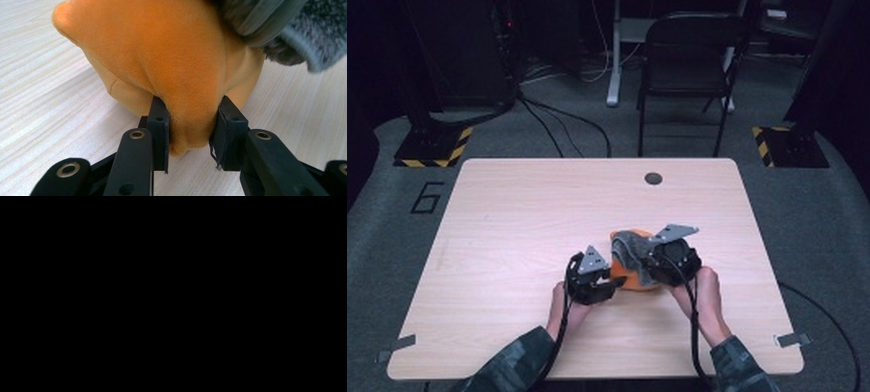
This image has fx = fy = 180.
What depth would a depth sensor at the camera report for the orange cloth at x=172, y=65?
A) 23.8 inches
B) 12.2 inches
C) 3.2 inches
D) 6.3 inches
C
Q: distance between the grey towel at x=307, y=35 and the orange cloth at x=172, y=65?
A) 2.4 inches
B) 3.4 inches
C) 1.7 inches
A
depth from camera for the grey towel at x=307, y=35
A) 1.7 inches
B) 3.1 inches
B
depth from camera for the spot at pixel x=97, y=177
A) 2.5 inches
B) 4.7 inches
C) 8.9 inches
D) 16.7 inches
A
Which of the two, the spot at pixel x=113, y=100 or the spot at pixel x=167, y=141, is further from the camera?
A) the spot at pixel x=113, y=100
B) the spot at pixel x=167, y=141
A
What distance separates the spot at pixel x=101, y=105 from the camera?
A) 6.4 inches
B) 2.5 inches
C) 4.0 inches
A
